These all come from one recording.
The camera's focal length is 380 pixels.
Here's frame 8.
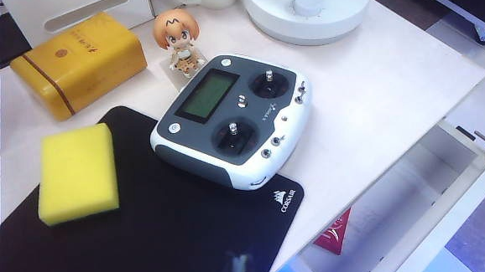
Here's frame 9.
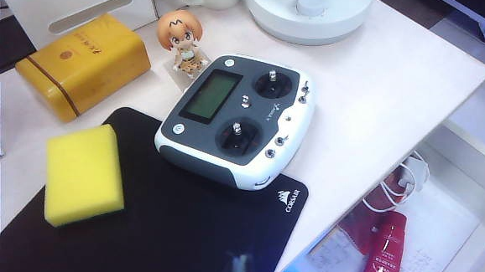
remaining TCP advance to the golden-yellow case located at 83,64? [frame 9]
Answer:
~37.0 cm
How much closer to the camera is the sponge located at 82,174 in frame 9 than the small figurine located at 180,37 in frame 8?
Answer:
7.2 cm
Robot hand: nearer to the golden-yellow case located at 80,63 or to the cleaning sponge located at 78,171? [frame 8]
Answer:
the cleaning sponge
